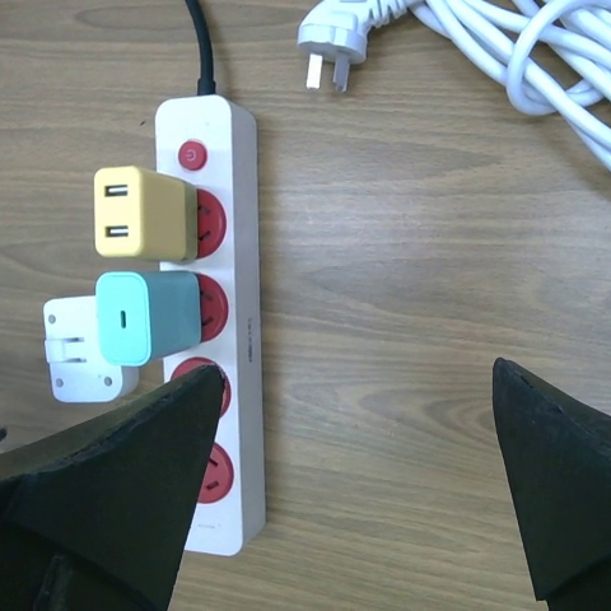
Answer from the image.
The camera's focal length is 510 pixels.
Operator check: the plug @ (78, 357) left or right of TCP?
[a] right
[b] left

[b]

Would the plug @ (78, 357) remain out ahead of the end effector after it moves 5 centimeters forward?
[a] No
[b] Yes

[b]

